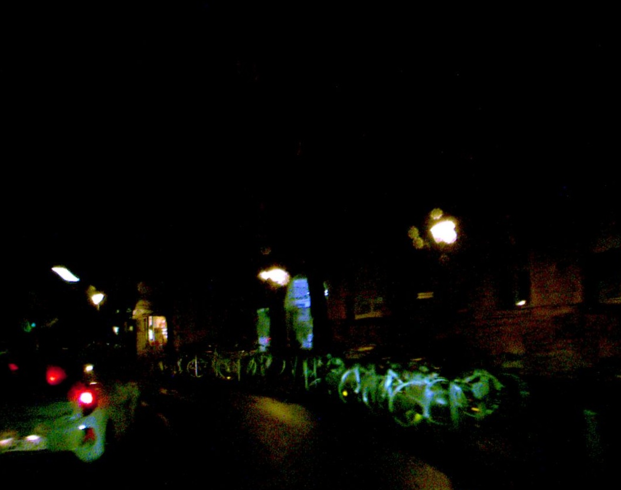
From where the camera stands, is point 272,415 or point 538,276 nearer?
point 272,415

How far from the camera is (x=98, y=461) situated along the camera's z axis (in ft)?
19.1

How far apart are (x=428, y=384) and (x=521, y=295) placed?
7156 millimetres

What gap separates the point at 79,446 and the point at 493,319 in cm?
1146

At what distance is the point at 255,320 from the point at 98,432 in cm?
2022

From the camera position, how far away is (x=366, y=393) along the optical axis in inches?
376

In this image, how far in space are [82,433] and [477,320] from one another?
1172 centimetres

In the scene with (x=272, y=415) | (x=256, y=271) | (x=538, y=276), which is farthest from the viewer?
(x=256, y=271)

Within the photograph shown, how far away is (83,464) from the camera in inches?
227

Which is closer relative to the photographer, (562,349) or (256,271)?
(562,349)

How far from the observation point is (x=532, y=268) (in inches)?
541

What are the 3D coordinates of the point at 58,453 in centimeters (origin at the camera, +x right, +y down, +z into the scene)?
(-258, 209, 576)

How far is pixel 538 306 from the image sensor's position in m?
13.4

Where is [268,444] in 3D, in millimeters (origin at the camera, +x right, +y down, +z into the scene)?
(-582, 2665, 7549)

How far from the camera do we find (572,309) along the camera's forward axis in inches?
474

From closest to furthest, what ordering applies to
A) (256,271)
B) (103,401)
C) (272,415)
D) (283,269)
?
(103,401) → (272,415) → (283,269) → (256,271)

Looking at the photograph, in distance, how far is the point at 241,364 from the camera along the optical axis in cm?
1769

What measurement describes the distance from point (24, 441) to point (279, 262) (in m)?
18.2

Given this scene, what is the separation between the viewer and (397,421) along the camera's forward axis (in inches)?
337

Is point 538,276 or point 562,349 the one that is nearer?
point 562,349

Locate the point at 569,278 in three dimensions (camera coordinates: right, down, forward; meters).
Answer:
(5.68, 0.69, 12.33)

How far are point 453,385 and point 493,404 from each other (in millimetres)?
865

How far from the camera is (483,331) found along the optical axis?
49.6ft
